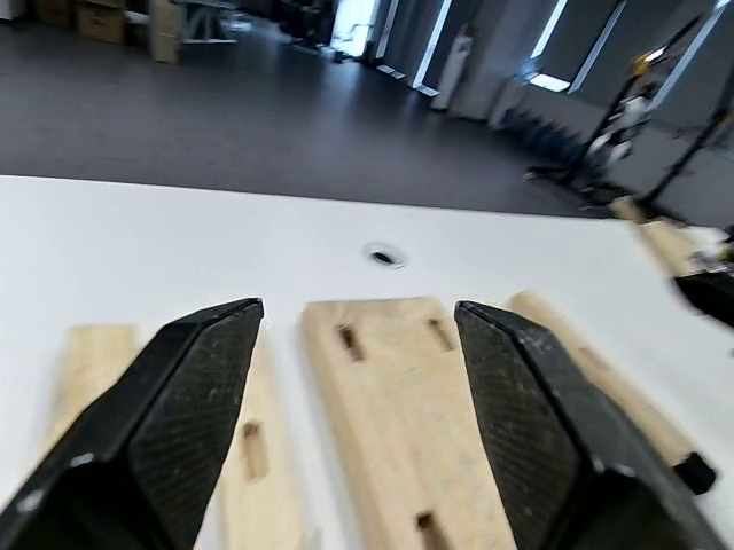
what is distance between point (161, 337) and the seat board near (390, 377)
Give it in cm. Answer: 19.6
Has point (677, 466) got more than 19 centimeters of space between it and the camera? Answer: yes
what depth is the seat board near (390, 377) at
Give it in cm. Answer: 24.8
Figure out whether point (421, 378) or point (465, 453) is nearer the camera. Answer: point (465, 453)
